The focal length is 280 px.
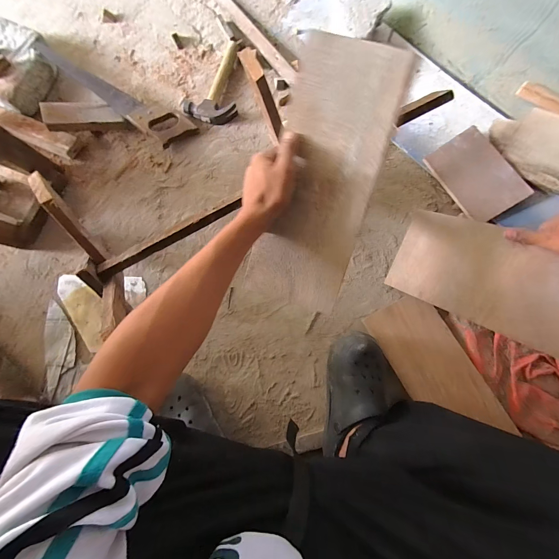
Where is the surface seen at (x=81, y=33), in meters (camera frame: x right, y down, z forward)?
(-0.544, -0.678, 0.759)

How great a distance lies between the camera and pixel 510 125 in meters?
0.62

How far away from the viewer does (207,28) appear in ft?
2.44

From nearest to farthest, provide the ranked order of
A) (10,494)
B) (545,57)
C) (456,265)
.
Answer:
(10,494), (456,265), (545,57)

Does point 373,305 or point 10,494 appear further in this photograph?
point 373,305

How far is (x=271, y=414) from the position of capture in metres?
0.60

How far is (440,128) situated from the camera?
67.0cm

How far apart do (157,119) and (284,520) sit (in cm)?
82.6

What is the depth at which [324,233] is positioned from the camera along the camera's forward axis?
0.40 m

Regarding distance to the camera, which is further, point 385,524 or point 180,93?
point 180,93

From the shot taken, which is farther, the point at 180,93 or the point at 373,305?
the point at 180,93

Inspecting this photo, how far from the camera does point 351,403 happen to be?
522 mm

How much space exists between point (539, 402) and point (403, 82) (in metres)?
0.68

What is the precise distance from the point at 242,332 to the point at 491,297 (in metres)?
0.49

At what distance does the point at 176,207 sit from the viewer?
682mm

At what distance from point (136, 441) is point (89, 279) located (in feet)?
1.38

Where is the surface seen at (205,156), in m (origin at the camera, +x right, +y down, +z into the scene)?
(-0.188, -0.311, 0.697)

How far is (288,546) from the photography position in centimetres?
25.7

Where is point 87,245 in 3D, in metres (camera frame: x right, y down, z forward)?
(-0.372, -0.066, 0.532)

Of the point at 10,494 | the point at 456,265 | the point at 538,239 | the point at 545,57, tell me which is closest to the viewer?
the point at 10,494

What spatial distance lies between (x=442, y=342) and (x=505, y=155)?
0.45m

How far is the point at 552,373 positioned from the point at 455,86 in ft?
2.27

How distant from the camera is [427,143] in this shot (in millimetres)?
670
